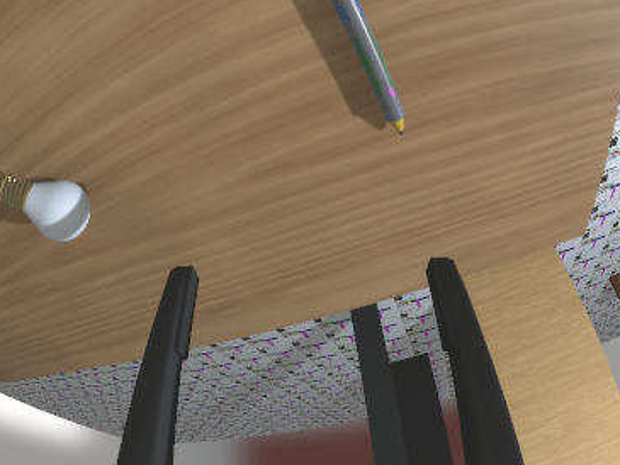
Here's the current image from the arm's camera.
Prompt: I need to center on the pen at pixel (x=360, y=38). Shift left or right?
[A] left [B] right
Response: [B]

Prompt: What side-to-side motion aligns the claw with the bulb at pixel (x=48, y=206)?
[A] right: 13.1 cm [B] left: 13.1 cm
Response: [B]

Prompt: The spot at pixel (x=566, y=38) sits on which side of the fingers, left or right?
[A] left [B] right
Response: [B]

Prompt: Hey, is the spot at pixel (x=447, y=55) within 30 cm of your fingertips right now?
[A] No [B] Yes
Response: [B]

